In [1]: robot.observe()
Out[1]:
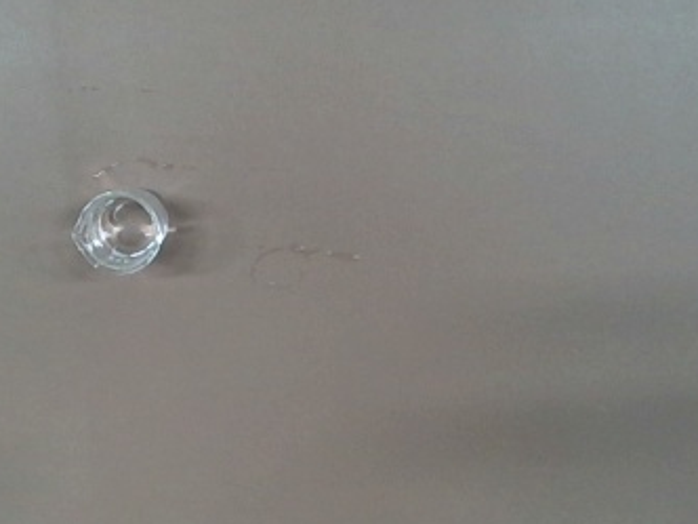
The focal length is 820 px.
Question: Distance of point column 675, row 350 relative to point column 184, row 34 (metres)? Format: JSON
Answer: {"answer_m": 0.381}

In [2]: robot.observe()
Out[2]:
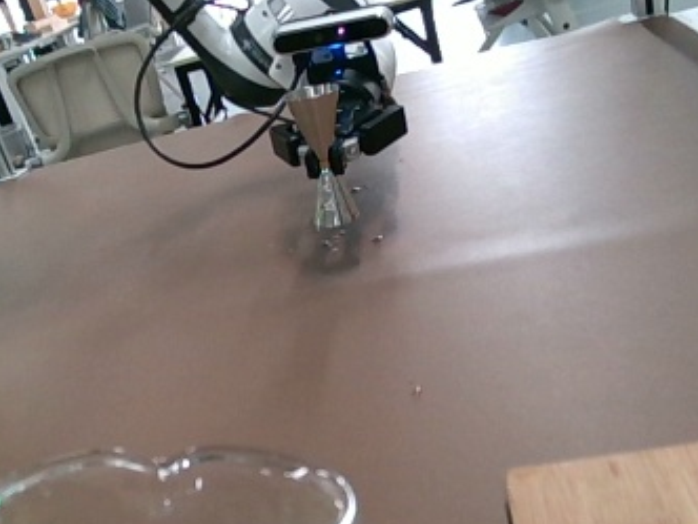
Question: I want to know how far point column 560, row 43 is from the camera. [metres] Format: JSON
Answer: {"answer_m": 1.327}

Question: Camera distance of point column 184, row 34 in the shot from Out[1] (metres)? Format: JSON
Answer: {"answer_m": 0.499}

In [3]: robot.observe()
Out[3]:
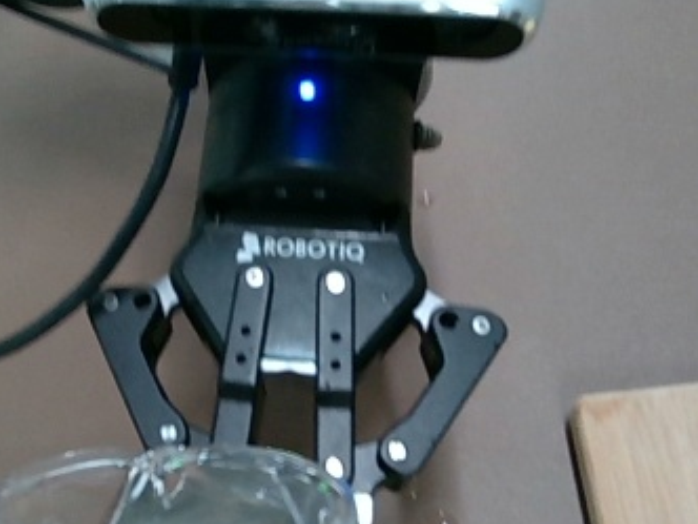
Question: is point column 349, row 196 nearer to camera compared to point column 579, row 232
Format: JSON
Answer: {"answer": true}

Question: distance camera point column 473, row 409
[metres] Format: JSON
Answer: {"answer_m": 0.348}

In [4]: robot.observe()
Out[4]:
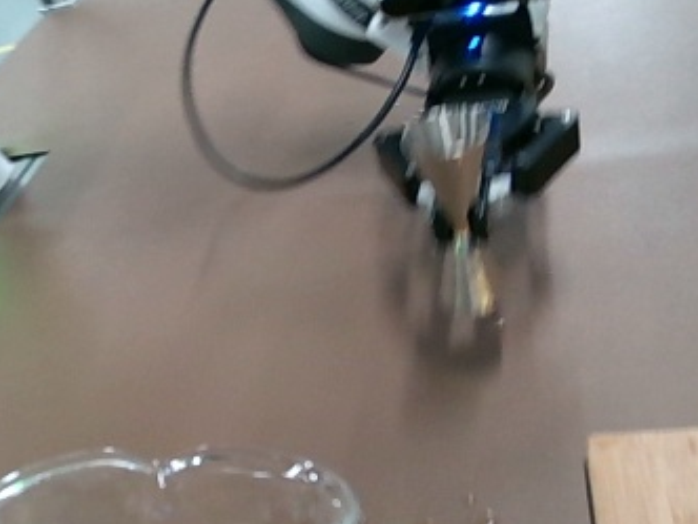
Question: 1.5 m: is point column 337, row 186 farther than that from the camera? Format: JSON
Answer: {"answer": false}

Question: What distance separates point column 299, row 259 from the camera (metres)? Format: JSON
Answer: {"answer_m": 0.686}

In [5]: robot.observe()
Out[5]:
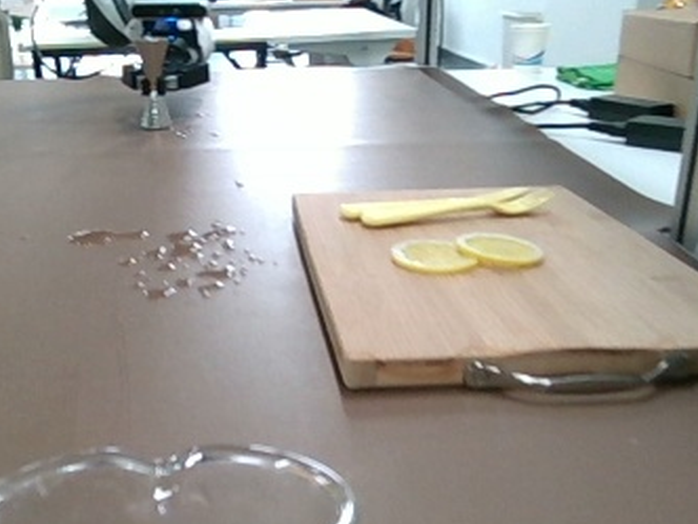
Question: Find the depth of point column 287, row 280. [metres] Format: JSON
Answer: {"answer_m": 0.561}

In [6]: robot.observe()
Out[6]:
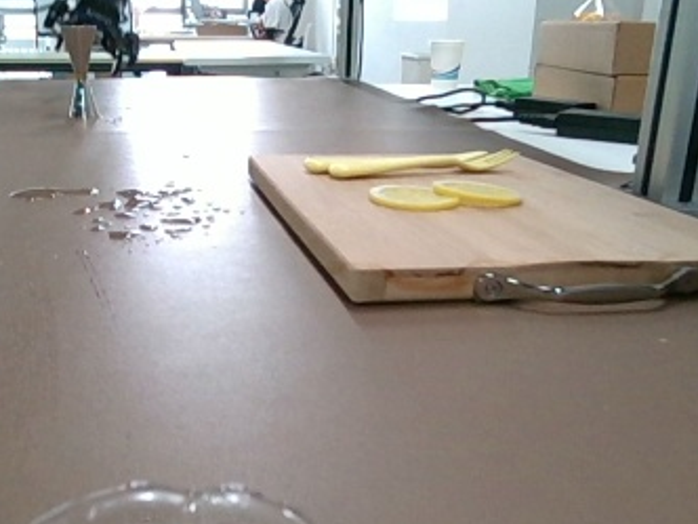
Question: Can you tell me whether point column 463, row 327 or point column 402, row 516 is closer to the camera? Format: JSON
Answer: {"answer": "point column 402, row 516"}

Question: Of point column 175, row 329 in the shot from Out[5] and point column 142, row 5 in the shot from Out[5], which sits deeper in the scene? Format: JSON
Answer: {"answer": "point column 142, row 5 in the shot from Out[5]"}

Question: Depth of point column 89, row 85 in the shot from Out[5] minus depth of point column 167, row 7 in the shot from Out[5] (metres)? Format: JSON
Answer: {"answer_m": 0.485}

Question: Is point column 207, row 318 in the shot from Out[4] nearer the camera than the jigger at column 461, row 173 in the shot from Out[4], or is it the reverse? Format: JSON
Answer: {"answer": "jigger at column 461, row 173 in the shot from Out[4]"}

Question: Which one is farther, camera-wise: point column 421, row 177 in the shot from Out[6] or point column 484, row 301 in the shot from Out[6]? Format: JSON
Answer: {"answer": "point column 421, row 177 in the shot from Out[6]"}

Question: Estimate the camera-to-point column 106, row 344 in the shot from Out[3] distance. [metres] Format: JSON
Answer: {"answer_m": 0.228}

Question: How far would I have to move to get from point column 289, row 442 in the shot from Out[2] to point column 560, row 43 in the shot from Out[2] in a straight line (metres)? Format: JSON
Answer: {"answer_m": 0.995}

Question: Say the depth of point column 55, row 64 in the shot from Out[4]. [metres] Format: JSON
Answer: {"answer_m": 1.235}

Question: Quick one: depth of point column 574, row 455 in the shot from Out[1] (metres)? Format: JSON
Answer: {"answer_m": 0.572}

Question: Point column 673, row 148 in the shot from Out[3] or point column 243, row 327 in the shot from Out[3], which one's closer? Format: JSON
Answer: {"answer": "point column 243, row 327 in the shot from Out[3]"}

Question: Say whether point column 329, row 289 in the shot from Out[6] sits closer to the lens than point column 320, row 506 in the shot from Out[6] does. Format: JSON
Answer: {"answer": false}

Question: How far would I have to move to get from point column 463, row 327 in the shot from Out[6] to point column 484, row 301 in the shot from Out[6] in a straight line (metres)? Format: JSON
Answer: {"answer_m": 0.040}

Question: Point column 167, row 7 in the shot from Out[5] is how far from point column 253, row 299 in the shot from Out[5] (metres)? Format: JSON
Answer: {"answer_m": 0.665}

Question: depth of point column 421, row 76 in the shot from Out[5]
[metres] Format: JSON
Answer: {"answer_m": 1.604}

